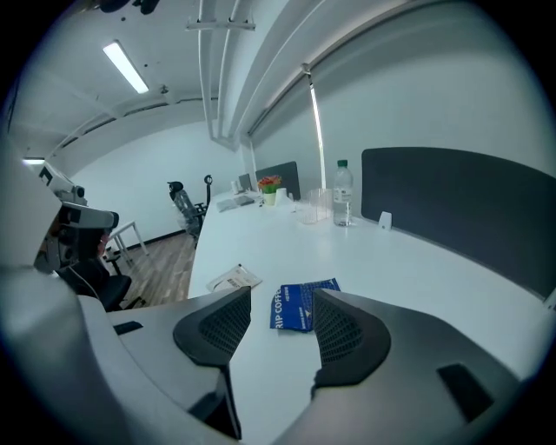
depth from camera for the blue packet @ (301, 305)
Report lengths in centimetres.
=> 18.6 centimetres
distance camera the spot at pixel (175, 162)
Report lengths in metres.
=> 2.339 metres
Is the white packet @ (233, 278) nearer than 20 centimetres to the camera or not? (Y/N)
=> N
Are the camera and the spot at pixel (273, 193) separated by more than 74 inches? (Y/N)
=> N
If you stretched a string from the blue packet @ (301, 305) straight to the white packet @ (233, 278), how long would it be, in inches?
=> 6.4 inches
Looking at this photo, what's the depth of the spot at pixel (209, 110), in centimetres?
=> 138.9 centimetres
